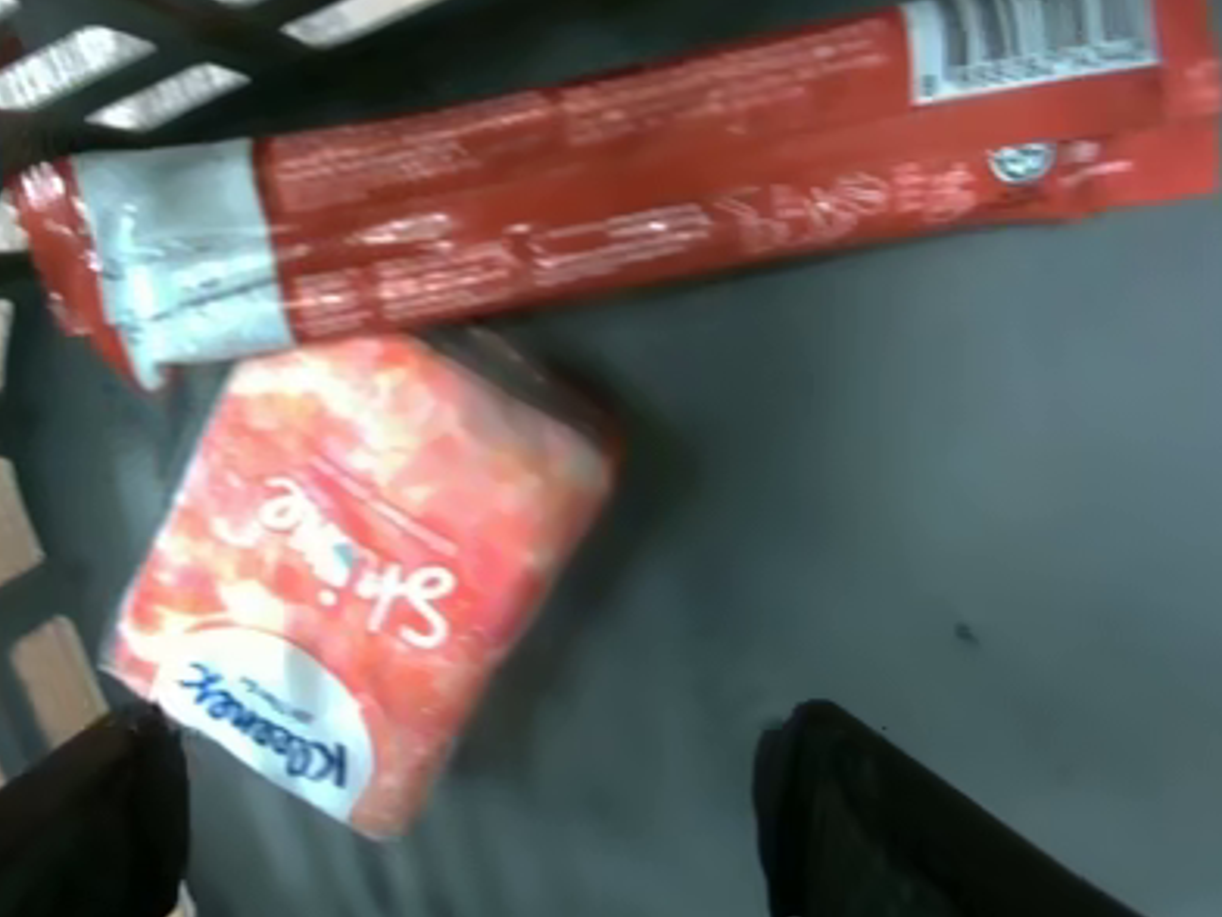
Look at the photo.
**Question:** Edge to edge, how wide is the red tissue pack near (375, 566) in centimetres? Leave out the unit.
**Answer:** 5.3

**Question:** Depth reading at the red tissue pack near (375, 566) in centimetres? Leave out the unit.
**Answer:** 14.3

**Question:** Need depth of the long red wrapper near (640, 129) from the camera. Measure in centimetres. Leave out the unit.
**Answer:** 12.7

